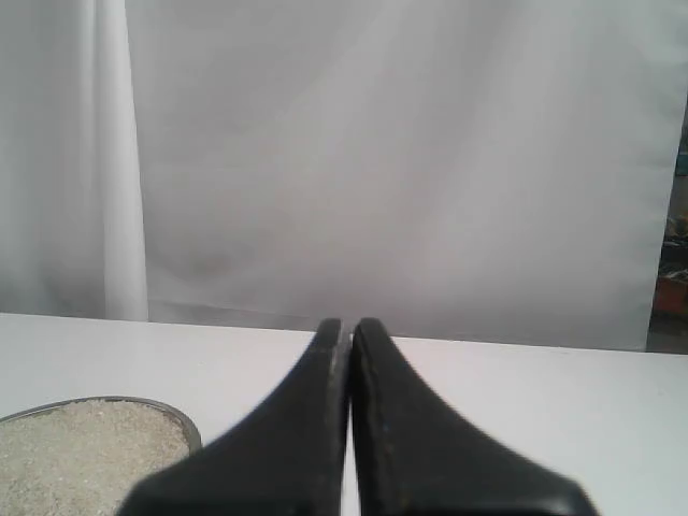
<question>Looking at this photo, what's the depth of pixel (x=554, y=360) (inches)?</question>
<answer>26.0 inches</answer>
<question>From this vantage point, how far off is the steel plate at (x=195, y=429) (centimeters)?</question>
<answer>47.0 centimeters</answer>
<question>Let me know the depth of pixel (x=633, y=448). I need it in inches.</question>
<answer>19.3 inches</answer>
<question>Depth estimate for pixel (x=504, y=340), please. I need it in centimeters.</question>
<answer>79.0 centimeters</answer>
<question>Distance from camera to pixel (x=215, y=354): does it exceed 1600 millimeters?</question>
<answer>no</answer>
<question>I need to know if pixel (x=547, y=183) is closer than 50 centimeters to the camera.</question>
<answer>no</answer>
